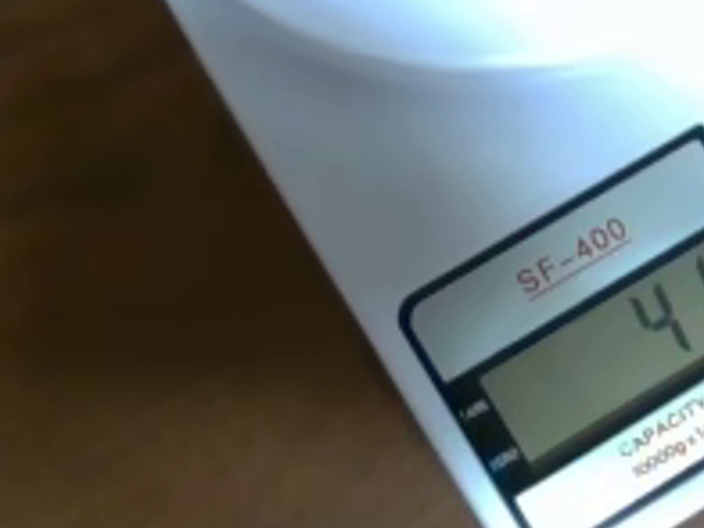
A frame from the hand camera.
For this image, determine the depth of the spot at 655,440. Use a full sentence.
The spot at 655,440 has a depth from the camera of 20.8cm.
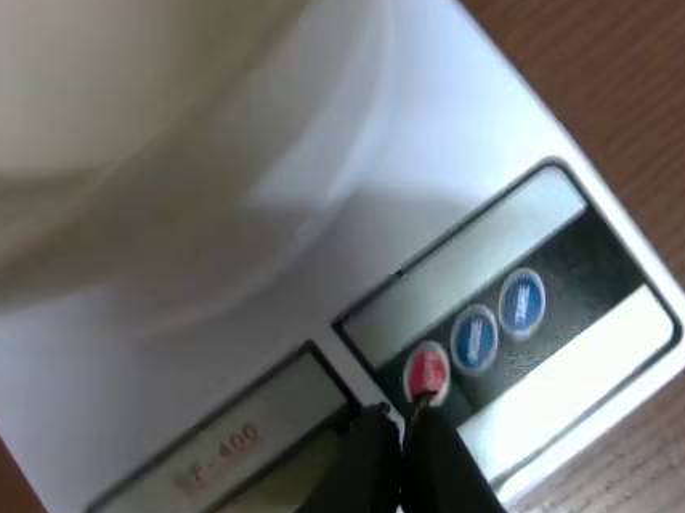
For this image, determine the depth of the spot at 459,391. Use a full sentence.
The spot at 459,391 has a depth from the camera of 12.0cm.
